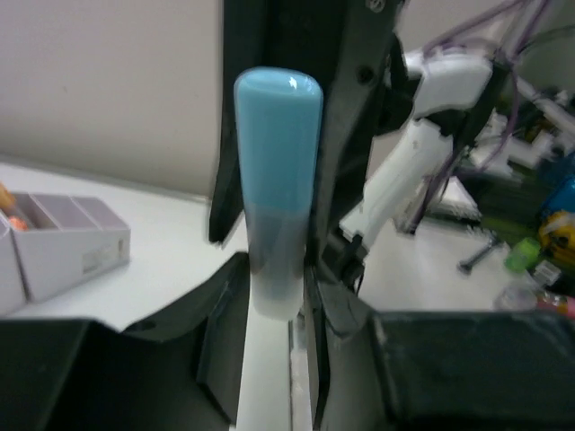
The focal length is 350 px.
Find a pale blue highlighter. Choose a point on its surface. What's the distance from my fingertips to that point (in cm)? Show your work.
Where the fingertips would meet: at (276, 258), depth: about 14.9 cm
Pale blue highlighter: at (278, 101), depth: about 9.3 cm
Forward = object depth - fingertip depth = 9.3 - 14.9 = -5.6 cm
Right of the fingertips: about 0.3 cm
Down from the fingertips: about -4.8 cm
Straight-line distance = sqrt(forward^2 + right^2 + down^2) = sqrt((-5.6)^2 + 0.3^2 + (-4.8)^2) = 7.4 cm
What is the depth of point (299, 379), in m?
0.485
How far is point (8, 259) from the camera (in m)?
0.406
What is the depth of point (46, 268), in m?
0.451
